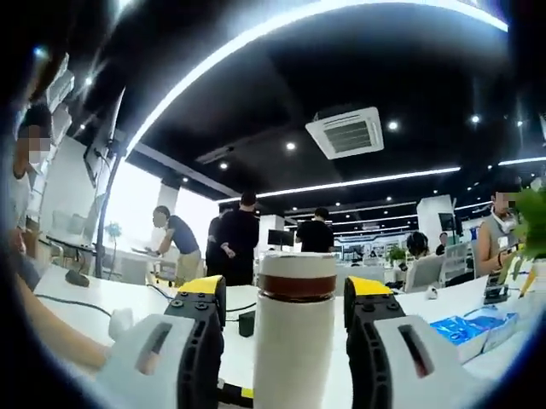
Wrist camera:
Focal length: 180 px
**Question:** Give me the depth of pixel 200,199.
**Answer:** The camera is 4.87 m from pixel 200,199.

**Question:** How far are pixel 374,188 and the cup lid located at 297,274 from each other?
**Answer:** Looks like 4.94 m.

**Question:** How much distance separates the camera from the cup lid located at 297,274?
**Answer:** 0.10 m.

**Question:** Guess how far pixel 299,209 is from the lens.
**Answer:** 5.97 m.

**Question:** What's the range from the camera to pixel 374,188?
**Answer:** Depth: 4.37 m.

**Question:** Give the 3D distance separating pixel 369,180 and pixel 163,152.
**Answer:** 4.55 m or so.

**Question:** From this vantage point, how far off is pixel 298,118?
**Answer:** Roughly 2.45 m from the viewpoint.

